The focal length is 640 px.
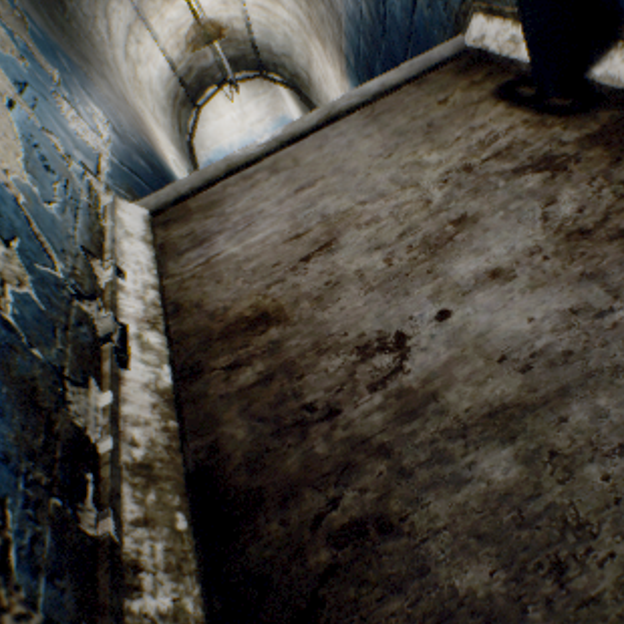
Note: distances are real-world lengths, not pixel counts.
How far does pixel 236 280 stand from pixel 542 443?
3.92 feet

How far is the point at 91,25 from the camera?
5.00 meters

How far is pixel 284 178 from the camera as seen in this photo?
8.27 ft

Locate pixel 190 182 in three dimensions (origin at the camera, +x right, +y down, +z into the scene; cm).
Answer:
(-49, -55, 289)

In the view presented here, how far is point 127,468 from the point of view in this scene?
1305mm

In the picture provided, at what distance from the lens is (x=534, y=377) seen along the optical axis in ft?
3.84

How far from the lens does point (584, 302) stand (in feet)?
4.14

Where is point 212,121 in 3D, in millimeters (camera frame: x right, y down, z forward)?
(-1541, -3110, 11117)

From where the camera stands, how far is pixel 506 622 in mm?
849

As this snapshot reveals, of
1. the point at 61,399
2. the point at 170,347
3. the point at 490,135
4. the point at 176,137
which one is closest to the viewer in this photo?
the point at 61,399

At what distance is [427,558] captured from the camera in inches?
38.8

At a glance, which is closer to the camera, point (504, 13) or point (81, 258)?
point (81, 258)

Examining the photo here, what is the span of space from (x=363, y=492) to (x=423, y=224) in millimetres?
890

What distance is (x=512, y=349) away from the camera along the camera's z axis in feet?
4.12

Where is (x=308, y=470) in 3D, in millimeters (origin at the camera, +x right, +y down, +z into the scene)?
(2, 309, 1257)

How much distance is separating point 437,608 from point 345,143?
195 centimetres

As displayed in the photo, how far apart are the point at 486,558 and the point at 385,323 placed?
26.8 inches

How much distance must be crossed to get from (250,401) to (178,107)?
6.36m

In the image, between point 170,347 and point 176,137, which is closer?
point 170,347

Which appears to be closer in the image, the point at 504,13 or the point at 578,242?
the point at 578,242

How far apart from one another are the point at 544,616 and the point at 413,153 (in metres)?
1.67

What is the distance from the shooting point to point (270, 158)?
2768 millimetres

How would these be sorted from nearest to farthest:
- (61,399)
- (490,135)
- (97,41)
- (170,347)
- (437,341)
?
(61,399), (437,341), (170,347), (490,135), (97,41)
